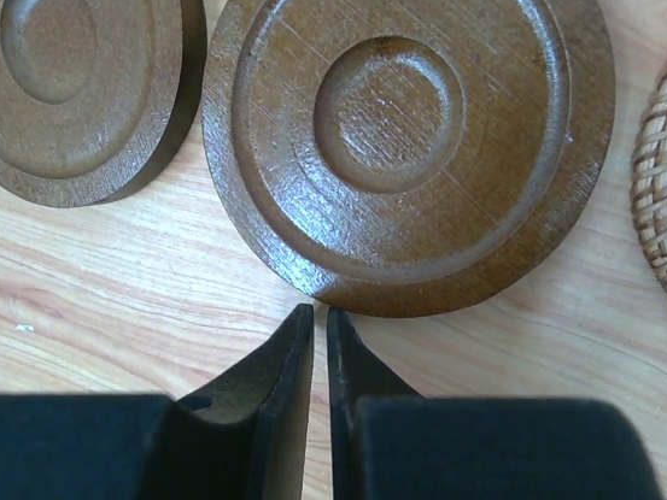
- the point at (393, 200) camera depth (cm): 12.9
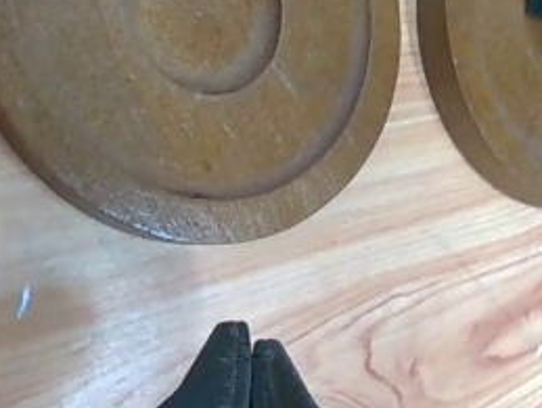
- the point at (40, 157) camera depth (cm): 16.8
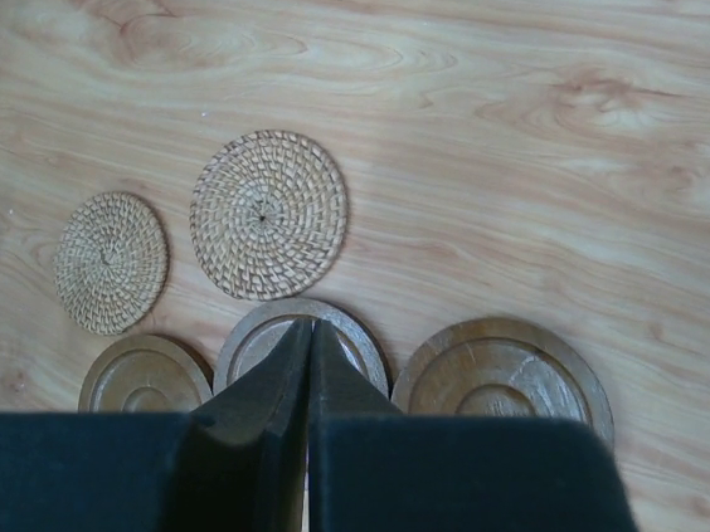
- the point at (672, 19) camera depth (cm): 25.1
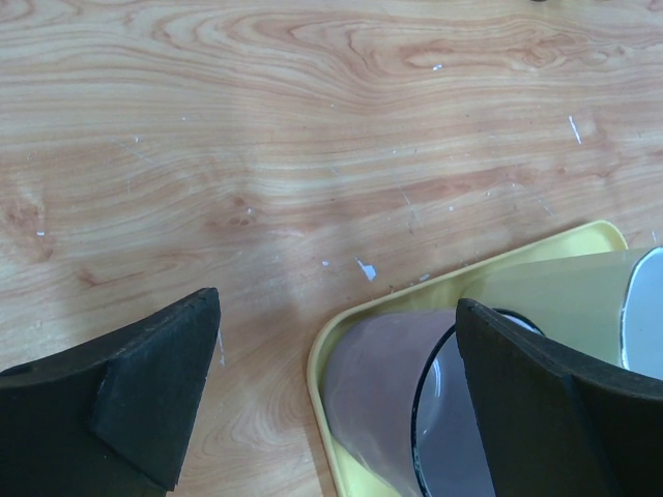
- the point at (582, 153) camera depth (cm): 35.6
